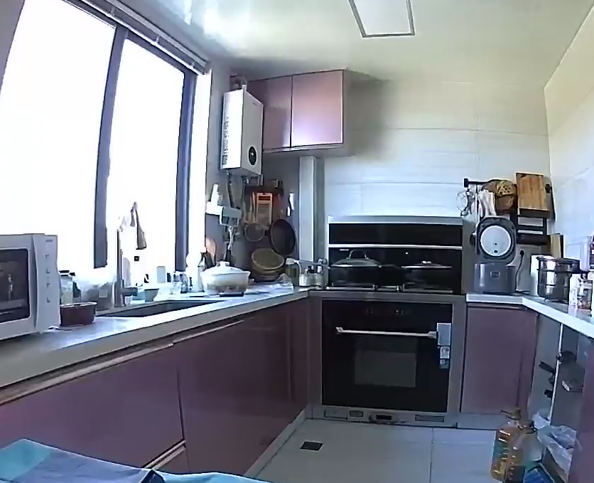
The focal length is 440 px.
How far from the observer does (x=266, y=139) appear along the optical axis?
2.902m

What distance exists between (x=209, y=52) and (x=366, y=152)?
124.9 centimetres

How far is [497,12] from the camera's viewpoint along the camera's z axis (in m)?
1.850

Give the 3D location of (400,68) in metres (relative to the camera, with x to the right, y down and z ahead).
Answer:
(0.638, -1.180, 2.697)

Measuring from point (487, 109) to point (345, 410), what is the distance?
2.208m

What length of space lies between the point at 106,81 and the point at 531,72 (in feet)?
7.998

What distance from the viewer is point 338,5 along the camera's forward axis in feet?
6.567

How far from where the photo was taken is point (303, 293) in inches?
92.98

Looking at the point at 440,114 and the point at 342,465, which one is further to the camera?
the point at 440,114

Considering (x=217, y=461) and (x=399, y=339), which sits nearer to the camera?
(x=217, y=461)

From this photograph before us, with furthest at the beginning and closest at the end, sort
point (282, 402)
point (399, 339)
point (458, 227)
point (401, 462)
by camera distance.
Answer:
point (458, 227) > point (399, 339) > point (282, 402) > point (401, 462)

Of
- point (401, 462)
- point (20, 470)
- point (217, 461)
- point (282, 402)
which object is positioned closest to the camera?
point (20, 470)

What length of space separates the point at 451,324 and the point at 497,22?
1694 millimetres

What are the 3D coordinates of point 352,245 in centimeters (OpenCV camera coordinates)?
(35.6, 2.5, 280.4)

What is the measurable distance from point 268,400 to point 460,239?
157.5cm

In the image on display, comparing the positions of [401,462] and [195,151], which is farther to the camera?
[195,151]

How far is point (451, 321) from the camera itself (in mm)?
2234

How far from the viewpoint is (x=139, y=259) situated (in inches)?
71.48

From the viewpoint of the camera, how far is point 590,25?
1613 mm

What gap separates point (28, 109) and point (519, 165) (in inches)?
109.24

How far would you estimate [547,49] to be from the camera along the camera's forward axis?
81.86 inches

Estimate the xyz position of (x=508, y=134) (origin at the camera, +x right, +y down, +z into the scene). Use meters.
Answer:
(1.390, -0.799, 2.685)

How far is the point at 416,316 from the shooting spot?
7.552 feet
